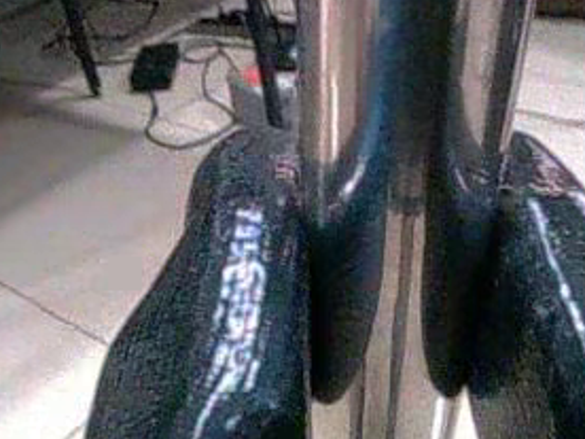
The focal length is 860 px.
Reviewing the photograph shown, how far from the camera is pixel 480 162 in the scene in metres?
0.072

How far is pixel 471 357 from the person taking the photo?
0.090 m

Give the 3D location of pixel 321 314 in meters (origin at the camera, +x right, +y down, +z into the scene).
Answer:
(0.003, 0.009, 0.083)

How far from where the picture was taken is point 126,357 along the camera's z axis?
0.217 feet

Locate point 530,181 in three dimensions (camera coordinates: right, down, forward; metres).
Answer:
(0.024, -0.004, 0.086)

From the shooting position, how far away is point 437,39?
6.5 centimetres

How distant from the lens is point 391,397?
0.090 m

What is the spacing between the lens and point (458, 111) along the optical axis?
6.9cm

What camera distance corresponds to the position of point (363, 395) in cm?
8.8

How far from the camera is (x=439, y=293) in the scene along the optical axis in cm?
8.0

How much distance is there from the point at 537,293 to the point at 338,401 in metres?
0.026

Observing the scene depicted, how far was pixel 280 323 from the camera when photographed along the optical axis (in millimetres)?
70

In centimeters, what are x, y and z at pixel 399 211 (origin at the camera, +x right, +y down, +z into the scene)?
(0.9, -0.1, 7.4)
